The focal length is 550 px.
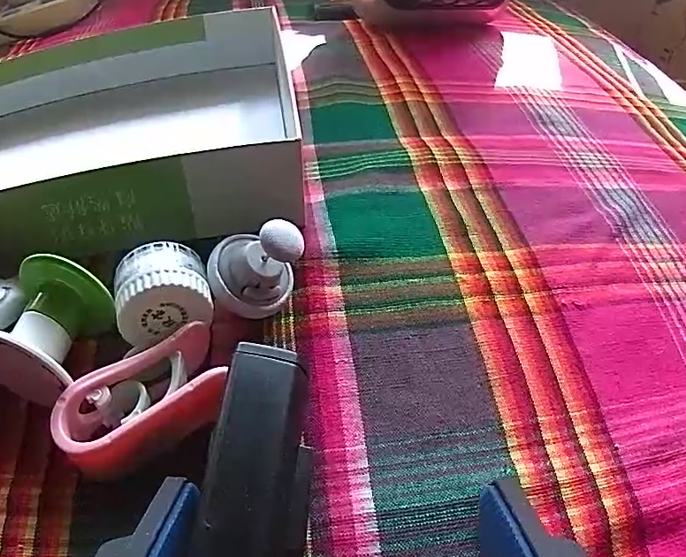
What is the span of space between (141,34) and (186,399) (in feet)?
0.73

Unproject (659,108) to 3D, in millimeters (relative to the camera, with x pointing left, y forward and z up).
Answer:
(-193, 283, 111)

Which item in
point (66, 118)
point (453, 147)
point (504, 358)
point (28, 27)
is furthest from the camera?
point (28, 27)

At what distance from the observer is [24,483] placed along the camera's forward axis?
0.392 ft

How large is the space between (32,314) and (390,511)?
0.346 feet

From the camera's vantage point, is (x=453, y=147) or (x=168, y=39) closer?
(x=453, y=147)

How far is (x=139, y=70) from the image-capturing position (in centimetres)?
27.1

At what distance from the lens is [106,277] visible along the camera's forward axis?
6.76 inches

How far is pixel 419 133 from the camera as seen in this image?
0.24 metres

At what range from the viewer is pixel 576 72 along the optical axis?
1.006 ft

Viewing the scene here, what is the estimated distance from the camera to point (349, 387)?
0.14m

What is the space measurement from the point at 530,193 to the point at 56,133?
0.23 meters

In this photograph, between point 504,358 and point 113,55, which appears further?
point 113,55

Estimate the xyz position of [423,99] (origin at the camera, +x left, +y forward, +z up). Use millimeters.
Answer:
(-40, 261, 91)

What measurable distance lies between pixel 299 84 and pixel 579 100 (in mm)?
154

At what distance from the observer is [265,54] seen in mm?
280

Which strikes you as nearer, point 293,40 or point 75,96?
point 75,96

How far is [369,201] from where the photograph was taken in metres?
0.20

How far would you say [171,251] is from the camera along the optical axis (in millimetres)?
143

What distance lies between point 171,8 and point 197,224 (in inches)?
12.72

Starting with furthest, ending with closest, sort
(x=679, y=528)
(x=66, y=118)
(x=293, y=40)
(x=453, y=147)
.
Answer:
(x=293, y=40), (x=66, y=118), (x=453, y=147), (x=679, y=528)

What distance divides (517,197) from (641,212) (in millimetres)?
56

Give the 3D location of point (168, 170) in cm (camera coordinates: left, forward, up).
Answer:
(5.4, 16.1, 3.5)
